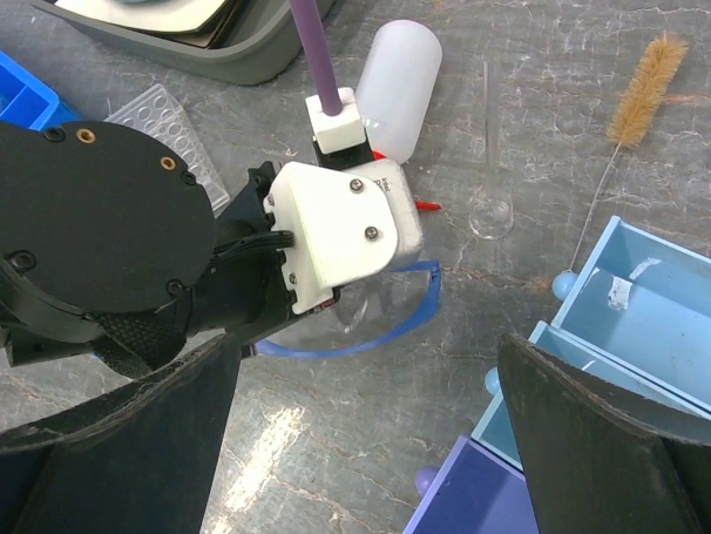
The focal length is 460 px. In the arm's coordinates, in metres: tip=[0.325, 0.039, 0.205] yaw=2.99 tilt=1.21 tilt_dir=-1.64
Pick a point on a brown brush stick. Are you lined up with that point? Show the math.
Brown brush stick: at (665, 52)
Where the gripper would land if lowered vertically: (428, 398)
Error right in the image ≈ 0.190 m
Error up in the image ≈ 0.241 m
Image right, in the arm's axes = (cos(yaw), sin(yaw)) = (cos(2.99), sin(2.99)) = (-0.989, 0.151)
Image up, in the arm's axes = (-sin(yaw), cos(yaw)) = (-0.151, -0.989)
Move = error right × image right + error up × image up = 0.190 × (-0.989, 0.151) + 0.241 × (-0.151, -0.989) = (-0.224, -0.210) m
New position = tip + move = (0.325, 0.039) + (-0.224, -0.210) = (0.101, -0.171) m
Length of the move = √((-0.224)² + (-0.210)²) = 0.307 m
Lined up (within 0.02 m)? 0.307 ≥ 0.02, so no
